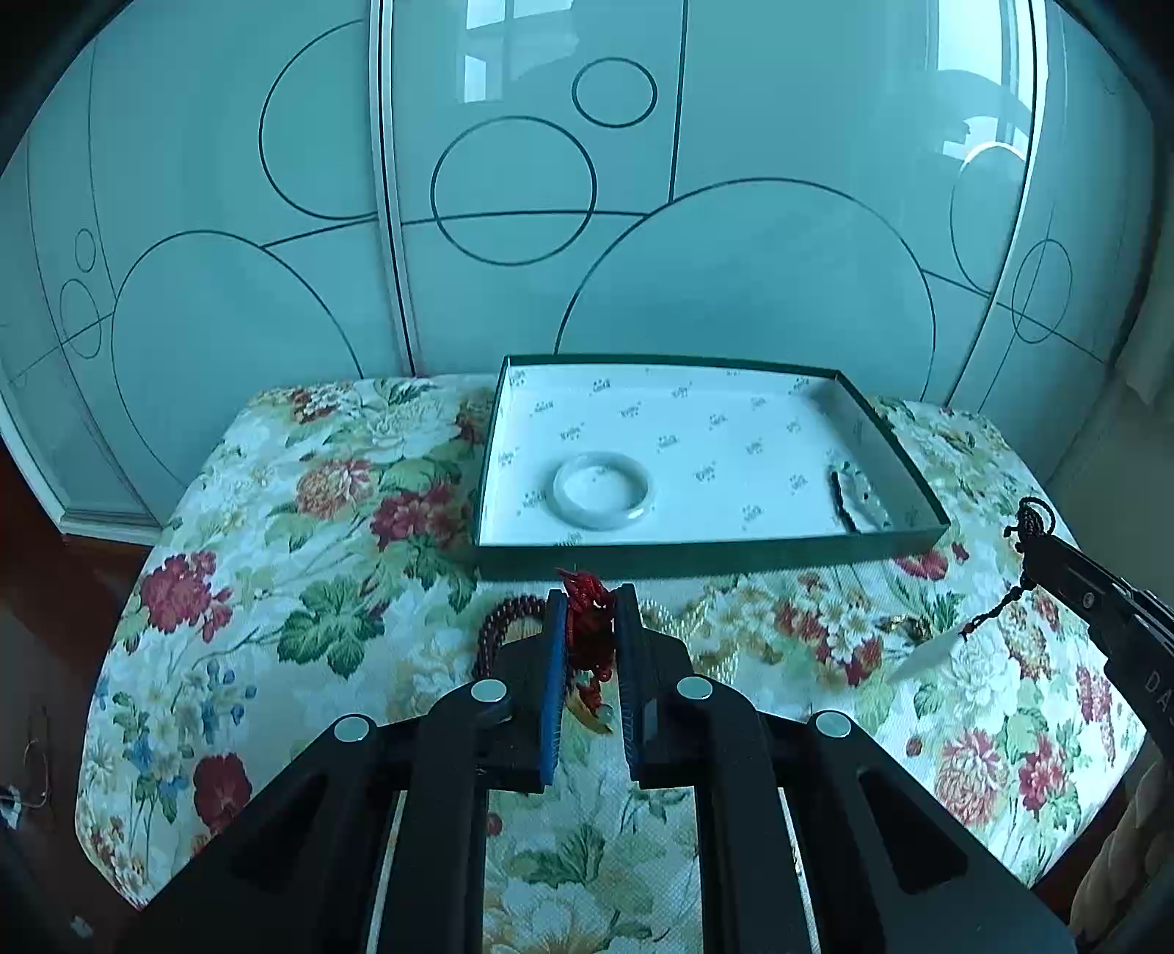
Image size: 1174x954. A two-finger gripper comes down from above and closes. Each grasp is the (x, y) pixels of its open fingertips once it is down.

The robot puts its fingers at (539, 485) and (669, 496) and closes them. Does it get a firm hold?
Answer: Yes

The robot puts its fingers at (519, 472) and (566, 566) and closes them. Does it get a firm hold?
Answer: No

